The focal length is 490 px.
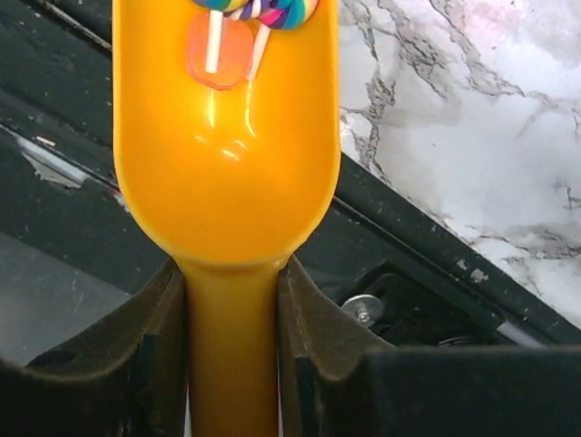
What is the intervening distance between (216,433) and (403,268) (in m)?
0.220

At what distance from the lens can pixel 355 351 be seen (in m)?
0.076

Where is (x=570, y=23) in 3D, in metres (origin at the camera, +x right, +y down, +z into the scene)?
(0.135, -0.095, 0.242)

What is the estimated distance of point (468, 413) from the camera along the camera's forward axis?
32 mm

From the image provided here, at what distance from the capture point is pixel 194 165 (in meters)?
0.137

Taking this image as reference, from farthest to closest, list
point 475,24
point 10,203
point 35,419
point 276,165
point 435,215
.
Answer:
1. point 435,215
2. point 10,203
3. point 475,24
4. point 276,165
5. point 35,419

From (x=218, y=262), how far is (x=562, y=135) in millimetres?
237

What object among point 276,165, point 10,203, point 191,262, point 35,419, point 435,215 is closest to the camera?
point 35,419

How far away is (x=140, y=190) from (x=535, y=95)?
22.2 cm

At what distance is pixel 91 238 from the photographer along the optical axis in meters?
0.279

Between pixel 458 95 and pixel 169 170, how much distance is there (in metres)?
0.180

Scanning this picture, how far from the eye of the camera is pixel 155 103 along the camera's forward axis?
0.133 metres

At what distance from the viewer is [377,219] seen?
1.005ft

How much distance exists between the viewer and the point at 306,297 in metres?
0.104

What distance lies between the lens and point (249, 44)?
141 mm

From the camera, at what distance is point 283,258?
0.405ft

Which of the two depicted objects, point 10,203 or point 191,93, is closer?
point 191,93

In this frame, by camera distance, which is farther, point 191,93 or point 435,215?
point 435,215

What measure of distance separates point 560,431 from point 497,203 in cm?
28.7

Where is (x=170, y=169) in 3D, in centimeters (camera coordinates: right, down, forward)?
(-3.3, -1.3, 13.3)

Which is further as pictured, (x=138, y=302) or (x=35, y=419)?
(x=138, y=302)

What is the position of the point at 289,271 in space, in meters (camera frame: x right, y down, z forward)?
(0.000, 0.013, 0.122)

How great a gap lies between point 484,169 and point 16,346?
317 millimetres
